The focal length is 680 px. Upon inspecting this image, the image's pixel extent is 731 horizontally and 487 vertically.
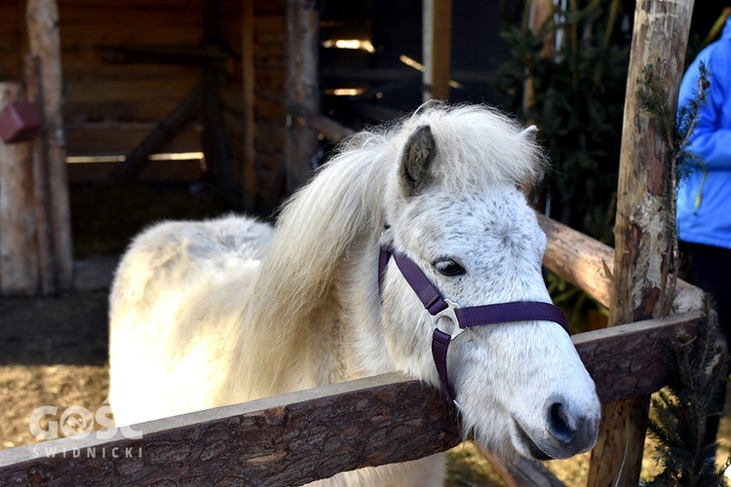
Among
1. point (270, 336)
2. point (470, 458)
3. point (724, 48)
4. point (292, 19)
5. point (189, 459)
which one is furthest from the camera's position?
point (292, 19)

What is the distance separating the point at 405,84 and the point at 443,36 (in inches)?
64.8

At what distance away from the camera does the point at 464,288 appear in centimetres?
144

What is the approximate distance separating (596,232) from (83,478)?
3.02 metres

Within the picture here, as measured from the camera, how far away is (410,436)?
4.90ft

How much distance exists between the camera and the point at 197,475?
4.21ft

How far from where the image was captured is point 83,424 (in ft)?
10.7

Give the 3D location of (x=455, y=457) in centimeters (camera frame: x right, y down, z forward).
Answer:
(47, 112, 355)

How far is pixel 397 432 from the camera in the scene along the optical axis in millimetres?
1476

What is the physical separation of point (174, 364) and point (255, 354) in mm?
617

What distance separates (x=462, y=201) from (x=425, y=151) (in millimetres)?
140

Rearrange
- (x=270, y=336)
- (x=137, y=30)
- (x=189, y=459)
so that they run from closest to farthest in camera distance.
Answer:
1. (x=189, y=459)
2. (x=270, y=336)
3. (x=137, y=30)

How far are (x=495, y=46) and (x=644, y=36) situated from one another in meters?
4.40

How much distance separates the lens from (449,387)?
1.47m

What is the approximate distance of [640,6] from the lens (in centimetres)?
174

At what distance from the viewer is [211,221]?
10.5 feet

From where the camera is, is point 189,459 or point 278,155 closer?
point 189,459

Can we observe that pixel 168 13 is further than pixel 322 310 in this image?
Yes

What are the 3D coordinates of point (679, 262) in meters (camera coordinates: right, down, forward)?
(0.86, 0.05, 1.85)

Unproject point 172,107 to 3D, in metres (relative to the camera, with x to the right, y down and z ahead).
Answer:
(-2.33, -1.64, 8.14)

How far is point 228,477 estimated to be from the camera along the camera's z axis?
1314mm

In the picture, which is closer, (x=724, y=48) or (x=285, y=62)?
(x=724, y=48)

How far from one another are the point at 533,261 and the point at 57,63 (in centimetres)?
485
